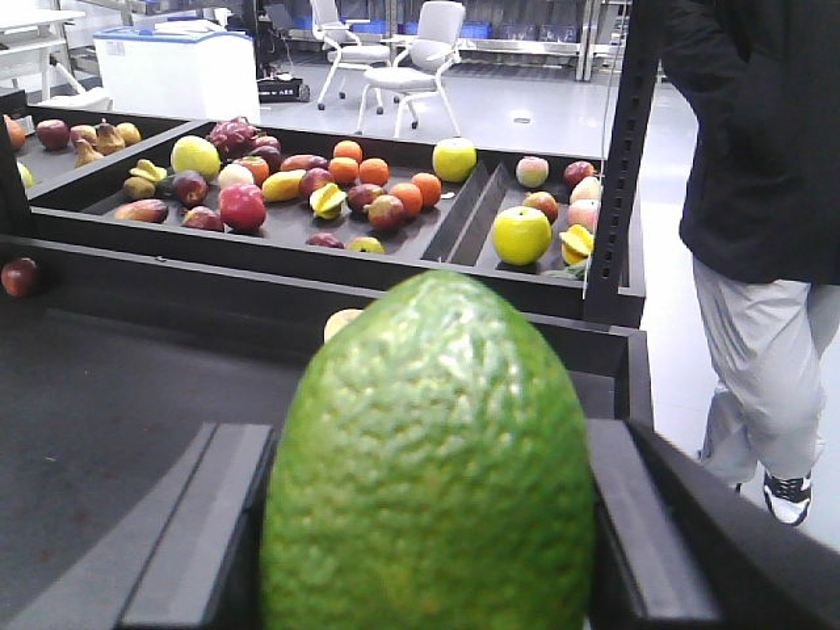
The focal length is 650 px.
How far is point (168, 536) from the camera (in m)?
0.082
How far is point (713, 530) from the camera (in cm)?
7.7
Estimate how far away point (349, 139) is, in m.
1.738
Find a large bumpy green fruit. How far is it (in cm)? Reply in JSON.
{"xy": [435, 446], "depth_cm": 8.9}
